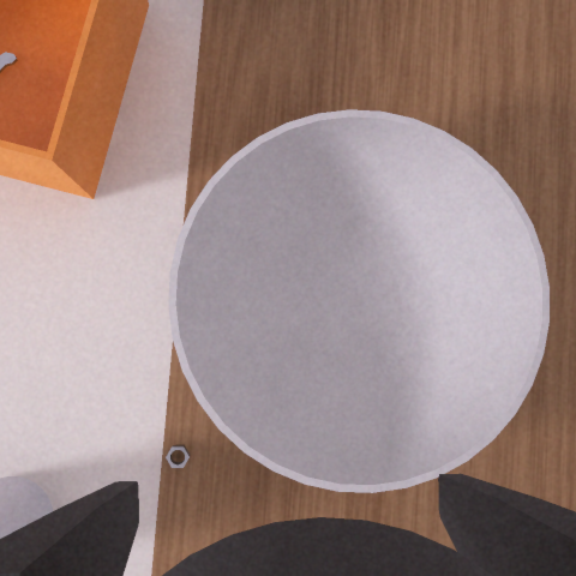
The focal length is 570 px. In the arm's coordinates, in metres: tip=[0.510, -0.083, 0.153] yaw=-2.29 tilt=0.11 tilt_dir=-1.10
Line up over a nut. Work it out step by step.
Nut: pixel (178, 463)
Going straight down, the gripper lands at: (268, 433)
Gap right in the picture ≈ -0.041 m
Gap up in the picture ≈ -0.019 m
Picture right, in the arm's axes = (cos(yaw), sin(yaw)) = (cos(-2.29), sin(-2.29)) = (-0.659, -0.752)
Picture up, in the arm's axes = (-sin(yaw), cos(yaw)) = (0.752, -0.659)
Move = gap right · picture right + gap up · picture up = -0.041 · (-0.659, -0.752) + (-0.019) · (0.752, -0.659) = (0.013, 0.043) m
New position = tip + move = (0.510, -0.083) + (0.013, 0.043) = (0.523, -0.040) m
Length of the move = √(0.013² + 0.043²) = 0.045 m
Lined up already (within 0.02 m)? 0.045 ≥ 0.02, so no
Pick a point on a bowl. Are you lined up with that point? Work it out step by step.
Bowl: pixel (359, 301)
Going straight down, the gripper lands at: (268, 433)
Gap right in the picture ≈ 0.048 m
Gap up in the picture ≈ 0.056 m
Picture right, in the arm's axes = (cos(yaw), sin(yaw)) = (cos(-2.29), sin(-2.29)) = (-0.659, -0.752)
Picture up, in the arm's axes = (-sin(yaw), cos(yaw)) = (0.752, -0.659)
Move = gap right · picture right + gap up · picture up = 0.048 · (-0.659, -0.752) + 0.056 · (0.752, -0.659) = (0.010, -0.073) m
New position = tip + move = (0.510, -0.083) + (0.010, -0.073) = (0.520, -0.156) m
Length of the move = √(0.010² + (-0.073)²) = 0.074 m
Lined up (within 0.02 m)? 0.074 ≥ 0.02, so no
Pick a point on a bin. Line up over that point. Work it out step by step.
Bin: pixel (12, 93)
Going straight down, the gripper lands at: (268, 433)
Gap right in the picture ≈ -0.121 m
Gap up in the picture ≈ 0.163 m
Picture right, in the arm's axes = (cos(yaw), sin(yaw)) = (cos(-2.29), sin(-2.29)) = (-0.659, -0.752)
Picture up, in the arm's axes = (-sin(yaw), cos(yaw)) = (0.752, -0.659)
Move = gap right · picture right + gap up · picture up = -0.121 · (-0.659, -0.752) + 0.163 · (0.752, -0.659) = (0.202, -0.016) m
New position = tip + move = (0.510, -0.083) + (0.202, -0.016) = (0.712, -0.099) m
Length of the move = √(0.202² + (-0.016)²) = 0.203 m
Lined up already (within 0.02 m)? 0.203 ≥ 0.02, so no
